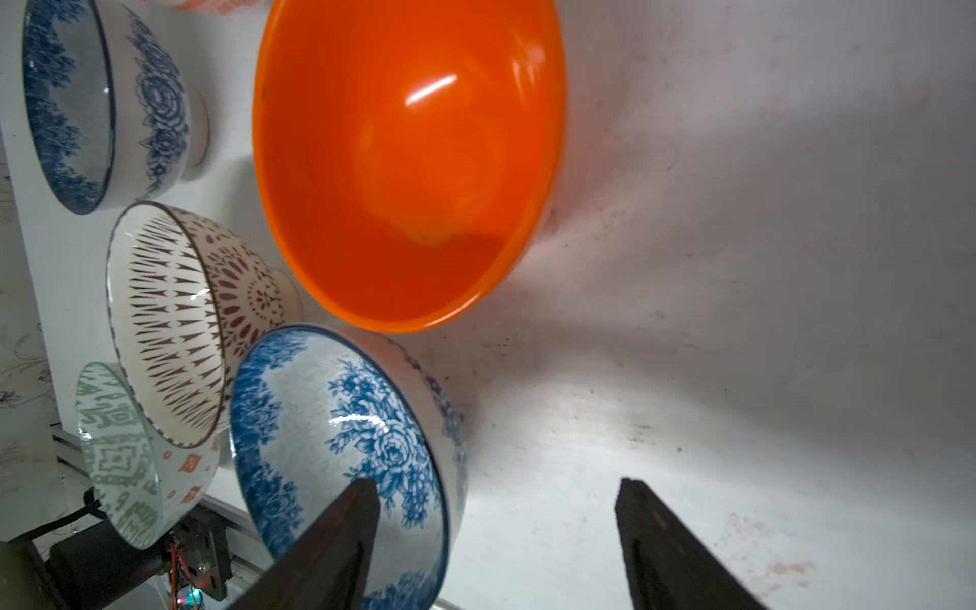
Lining up with the plain orange bowl @ [412, 98] — what's the left/right and up/down move for the gripper?
Answer: 32 millimeters to the left and 95 millimeters up, then it's aligned.
How far is it, along the gripper's heading, from the fingertips to the glossy blue-floral bowl @ [340, 412]?
Answer: Estimated 73 millimeters.
Sideways distance, fingertips to the glossy blue-floral bowl @ [340, 412]?
Answer: For the glossy blue-floral bowl @ [340, 412]: 79 millimeters to the left.
How far ahead along the tool axis is the plain orange bowl @ [412, 98] from the TCP?
Answer: 90 millimeters.
